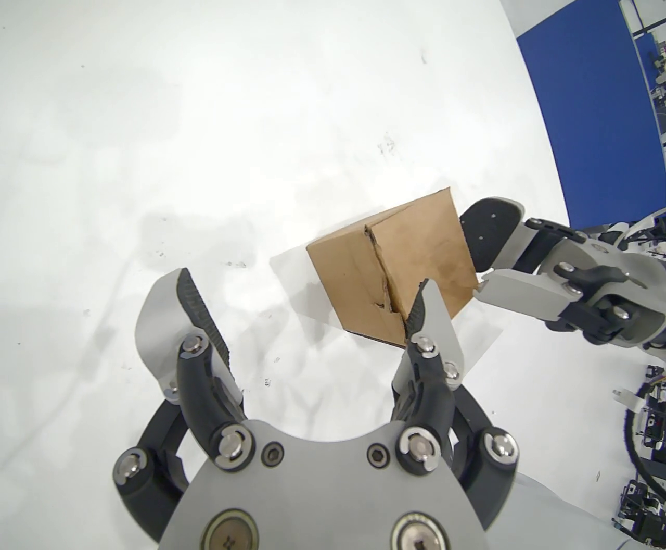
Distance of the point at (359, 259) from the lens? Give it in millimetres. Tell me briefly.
The z-distance from the camera to the point at (359, 259) is 155 millimetres.
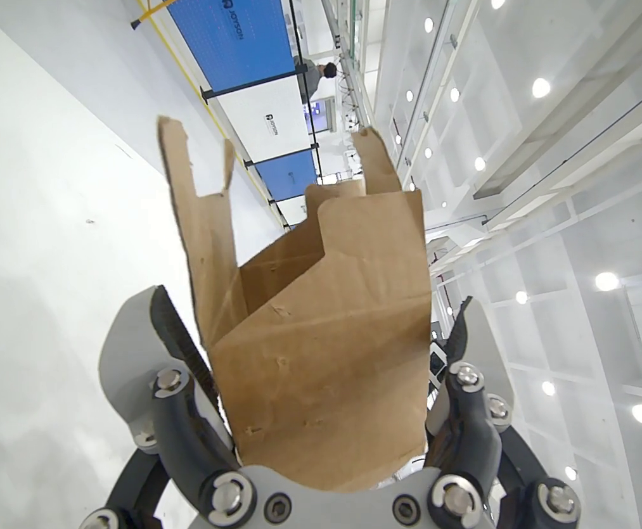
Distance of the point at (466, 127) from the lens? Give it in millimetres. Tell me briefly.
The z-distance from the camera to the point at (466, 127) is 4790 millimetres.
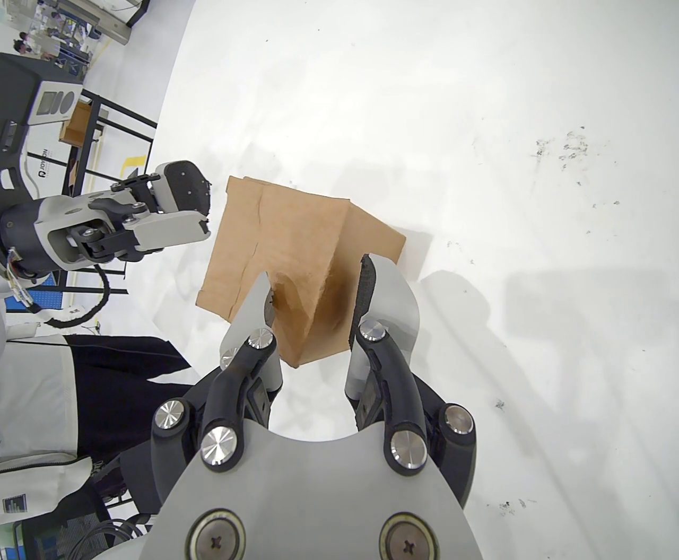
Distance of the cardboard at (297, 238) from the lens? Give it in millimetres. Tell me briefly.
The z-distance from the camera to the cardboard at (297, 238) is 115 millimetres.
